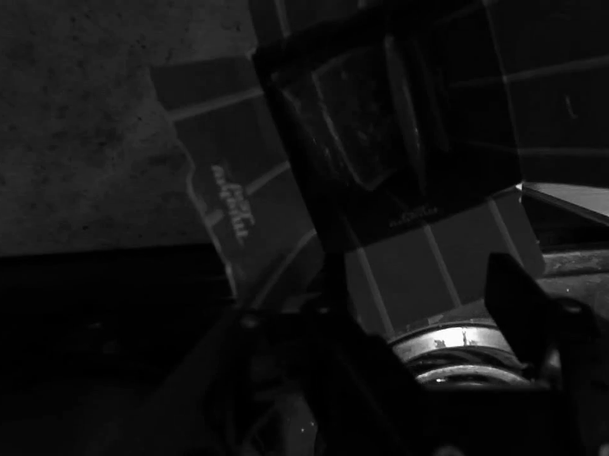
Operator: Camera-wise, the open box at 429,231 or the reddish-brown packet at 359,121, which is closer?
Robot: the open box
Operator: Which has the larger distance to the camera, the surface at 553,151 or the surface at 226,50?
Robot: the surface at 226,50
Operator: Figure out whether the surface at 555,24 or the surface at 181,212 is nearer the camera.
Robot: the surface at 555,24
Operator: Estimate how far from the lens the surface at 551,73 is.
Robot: approximately 6.0 inches
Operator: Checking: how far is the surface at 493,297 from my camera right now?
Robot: approximately 6.2 inches
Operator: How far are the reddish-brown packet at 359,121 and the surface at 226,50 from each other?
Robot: approximately 3.9 inches
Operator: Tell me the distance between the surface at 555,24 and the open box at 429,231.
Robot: approximately 3.3 inches
